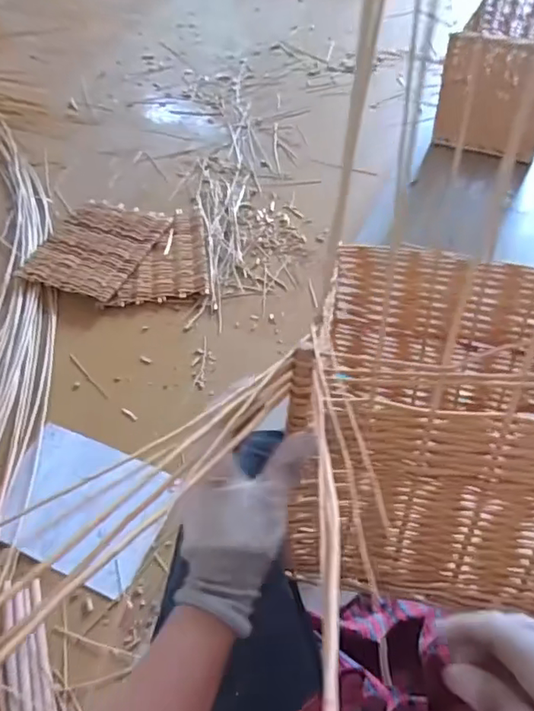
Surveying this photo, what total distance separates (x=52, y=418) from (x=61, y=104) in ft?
3.56

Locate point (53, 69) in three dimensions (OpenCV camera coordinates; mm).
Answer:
(-682, -916, 1775)

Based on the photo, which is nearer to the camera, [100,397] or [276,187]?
[100,397]

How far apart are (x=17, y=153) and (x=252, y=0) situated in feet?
3.58

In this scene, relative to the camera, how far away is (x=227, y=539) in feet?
1.25

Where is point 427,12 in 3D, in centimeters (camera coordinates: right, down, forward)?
(54.3, -116.5, 188.3)

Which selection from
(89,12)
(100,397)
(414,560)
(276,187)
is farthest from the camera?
(89,12)

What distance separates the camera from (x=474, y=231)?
1356 mm

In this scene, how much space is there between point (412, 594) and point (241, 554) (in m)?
0.24

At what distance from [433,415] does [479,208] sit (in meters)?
1.06

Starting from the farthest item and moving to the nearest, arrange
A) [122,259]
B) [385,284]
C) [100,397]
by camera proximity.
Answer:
[122,259], [100,397], [385,284]

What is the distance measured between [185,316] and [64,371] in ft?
0.90

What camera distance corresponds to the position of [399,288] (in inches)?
26.27

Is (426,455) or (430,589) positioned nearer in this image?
(426,455)

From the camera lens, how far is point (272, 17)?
6.352 ft

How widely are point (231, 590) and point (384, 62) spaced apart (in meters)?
1.74

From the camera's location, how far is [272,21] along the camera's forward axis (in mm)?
1917

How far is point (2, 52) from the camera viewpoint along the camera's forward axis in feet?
6.16

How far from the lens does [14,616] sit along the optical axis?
2.782ft

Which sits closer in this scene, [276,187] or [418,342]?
[418,342]

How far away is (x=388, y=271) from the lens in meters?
0.67

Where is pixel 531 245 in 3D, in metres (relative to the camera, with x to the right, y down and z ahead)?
(0.613, -0.255, 1.287)

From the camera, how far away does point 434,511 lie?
493mm
